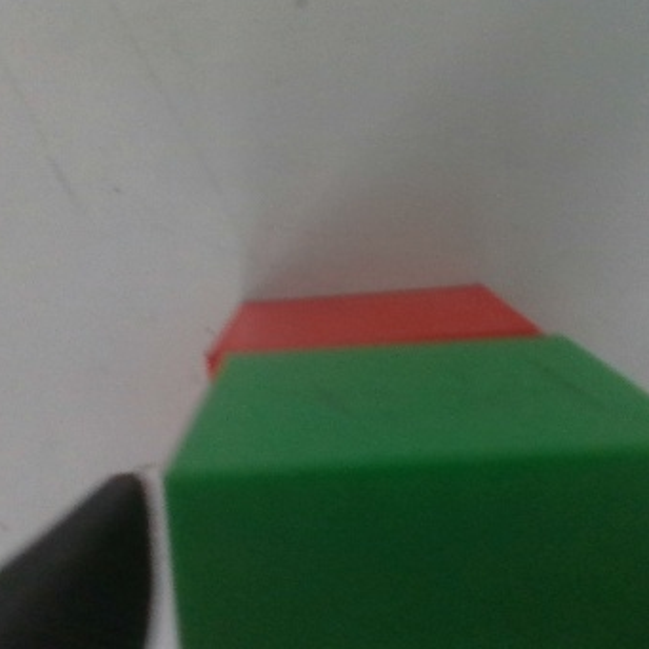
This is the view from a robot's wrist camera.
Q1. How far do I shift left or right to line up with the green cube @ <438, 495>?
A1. 0.005 metres right

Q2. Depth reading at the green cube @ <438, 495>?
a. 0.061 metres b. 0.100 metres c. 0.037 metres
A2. b. 0.100 metres

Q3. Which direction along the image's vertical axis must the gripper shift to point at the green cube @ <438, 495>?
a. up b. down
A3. a. up

